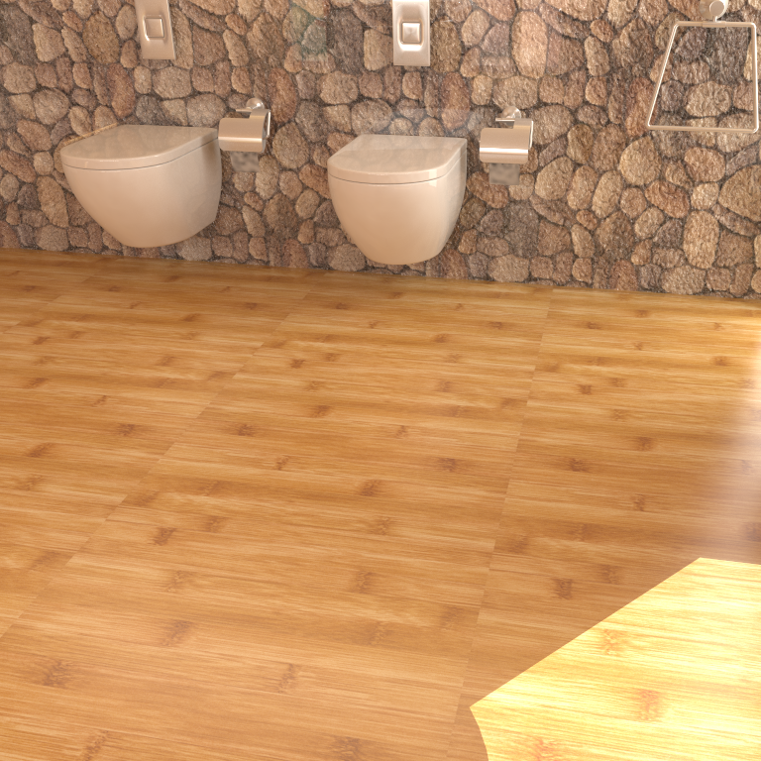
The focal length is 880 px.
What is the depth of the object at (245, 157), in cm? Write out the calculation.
Edges: (229, 153), (261, 153)
Real size ≈ 10.9 cm
Size in pixels = 261 - 229 = 32 px
Distance = focal length × real size / size in pixels = 880 × 10.9 / 32 = 299.8 cm
